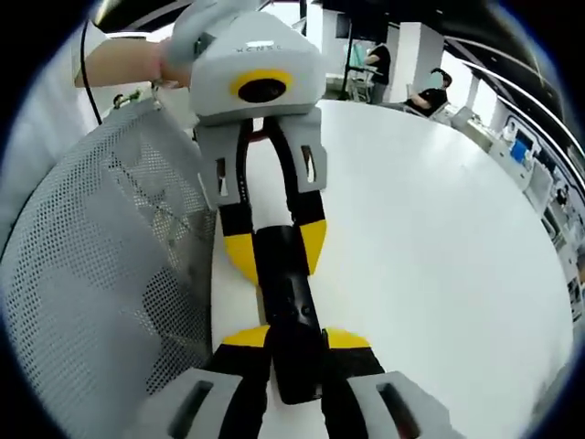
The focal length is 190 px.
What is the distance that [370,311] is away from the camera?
14.4cm

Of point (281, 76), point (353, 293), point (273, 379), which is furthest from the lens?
point (353, 293)

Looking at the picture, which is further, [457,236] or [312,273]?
[457,236]

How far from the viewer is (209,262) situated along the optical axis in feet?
0.590

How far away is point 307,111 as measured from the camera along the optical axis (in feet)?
0.370

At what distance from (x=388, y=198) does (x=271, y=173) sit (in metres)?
0.163

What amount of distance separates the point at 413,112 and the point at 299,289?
6.734ft

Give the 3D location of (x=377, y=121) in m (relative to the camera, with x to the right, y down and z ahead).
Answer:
(0.244, -0.333, 0.459)

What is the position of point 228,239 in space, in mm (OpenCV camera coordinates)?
(-48, 4, 134)

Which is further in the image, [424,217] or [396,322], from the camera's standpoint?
[424,217]

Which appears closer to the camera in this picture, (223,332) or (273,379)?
(273,379)

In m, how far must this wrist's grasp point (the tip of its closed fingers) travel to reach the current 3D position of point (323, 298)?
0.028

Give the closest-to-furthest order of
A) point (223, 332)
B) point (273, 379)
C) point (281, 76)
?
point (281, 76) → point (273, 379) → point (223, 332)

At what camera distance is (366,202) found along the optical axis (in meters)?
0.227

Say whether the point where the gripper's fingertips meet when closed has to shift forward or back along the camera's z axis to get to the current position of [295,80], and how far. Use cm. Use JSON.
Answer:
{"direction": "back", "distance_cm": 5.6}

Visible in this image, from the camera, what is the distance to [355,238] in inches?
7.56

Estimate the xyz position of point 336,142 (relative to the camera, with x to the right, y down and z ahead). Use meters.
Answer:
(0.081, -0.175, 0.333)

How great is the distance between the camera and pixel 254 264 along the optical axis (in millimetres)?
143

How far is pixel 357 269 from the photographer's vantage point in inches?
6.68

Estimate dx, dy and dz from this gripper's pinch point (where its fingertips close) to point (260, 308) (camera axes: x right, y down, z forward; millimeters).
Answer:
(-39, 5, 18)

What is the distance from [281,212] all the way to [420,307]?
17.6cm

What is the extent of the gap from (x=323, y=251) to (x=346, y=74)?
1.734m

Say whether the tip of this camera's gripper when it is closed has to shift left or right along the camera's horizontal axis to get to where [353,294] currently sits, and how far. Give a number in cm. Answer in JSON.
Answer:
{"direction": "right", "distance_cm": 3.9}

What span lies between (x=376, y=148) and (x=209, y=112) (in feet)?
1.102

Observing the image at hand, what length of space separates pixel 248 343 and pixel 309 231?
8.8cm

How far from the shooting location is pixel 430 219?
212mm

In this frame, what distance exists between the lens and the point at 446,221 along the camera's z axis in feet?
0.696
